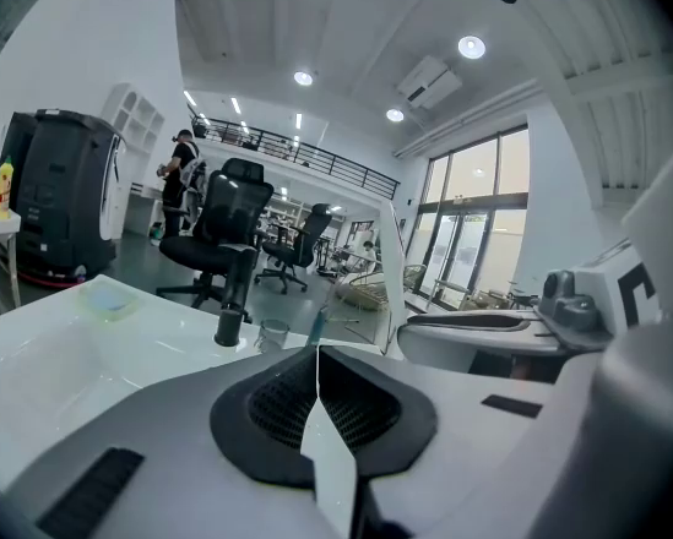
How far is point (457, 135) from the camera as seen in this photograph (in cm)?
402.2

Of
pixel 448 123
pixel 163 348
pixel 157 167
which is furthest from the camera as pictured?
pixel 448 123

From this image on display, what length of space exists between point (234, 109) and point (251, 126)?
90.8cm

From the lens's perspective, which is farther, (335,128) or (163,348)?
(335,128)

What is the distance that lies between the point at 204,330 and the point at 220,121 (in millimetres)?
7688

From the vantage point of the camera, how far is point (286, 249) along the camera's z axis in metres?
2.081

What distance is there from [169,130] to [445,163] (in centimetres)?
709.9

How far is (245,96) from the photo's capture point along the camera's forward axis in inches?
167.29

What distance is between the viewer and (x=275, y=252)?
1.999m

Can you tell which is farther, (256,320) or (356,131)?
(356,131)

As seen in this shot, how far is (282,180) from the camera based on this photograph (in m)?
5.683

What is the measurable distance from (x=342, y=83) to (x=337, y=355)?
6992mm

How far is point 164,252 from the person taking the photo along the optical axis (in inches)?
29.02

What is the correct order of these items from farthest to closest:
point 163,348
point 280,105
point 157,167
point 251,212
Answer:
point 280,105
point 157,167
point 251,212
point 163,348

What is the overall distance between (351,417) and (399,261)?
107 mm

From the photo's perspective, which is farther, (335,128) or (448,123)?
(335,128)

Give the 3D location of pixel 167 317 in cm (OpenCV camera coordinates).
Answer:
(-31.6, 9.9, 26.5)

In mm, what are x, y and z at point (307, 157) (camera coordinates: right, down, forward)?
(-950, -3844, 5620)

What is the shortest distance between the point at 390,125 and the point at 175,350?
757.0 centimetres

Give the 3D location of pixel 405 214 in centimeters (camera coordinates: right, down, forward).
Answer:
(233.0, -180.3, 594.2)

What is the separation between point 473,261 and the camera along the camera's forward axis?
12.140ft

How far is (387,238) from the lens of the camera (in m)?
0.143

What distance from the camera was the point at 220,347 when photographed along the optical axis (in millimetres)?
278
